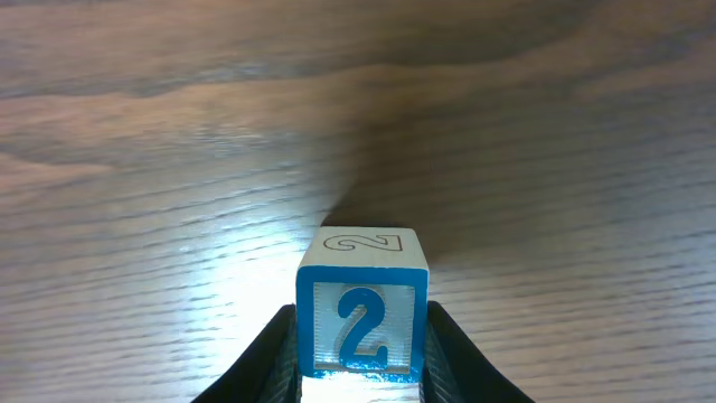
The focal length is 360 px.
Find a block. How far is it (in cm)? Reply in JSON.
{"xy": [364, 274], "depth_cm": 7.9}
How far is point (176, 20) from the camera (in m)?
0.099
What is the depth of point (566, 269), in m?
0.108
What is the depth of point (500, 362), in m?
0.118
